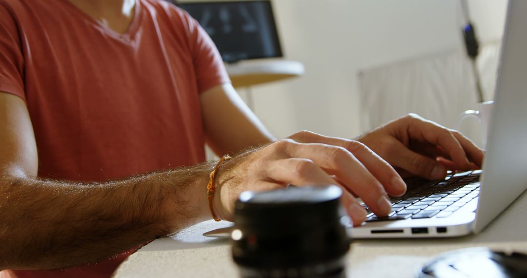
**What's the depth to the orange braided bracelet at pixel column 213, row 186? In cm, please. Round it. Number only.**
68

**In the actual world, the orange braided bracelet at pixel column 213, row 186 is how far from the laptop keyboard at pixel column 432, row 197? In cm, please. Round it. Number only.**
20

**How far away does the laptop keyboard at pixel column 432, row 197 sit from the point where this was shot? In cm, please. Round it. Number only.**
67

